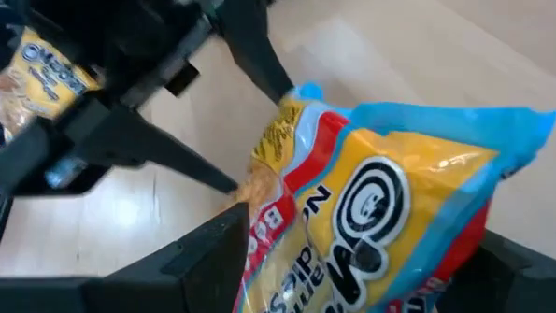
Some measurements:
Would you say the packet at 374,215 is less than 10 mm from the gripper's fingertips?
Nope.

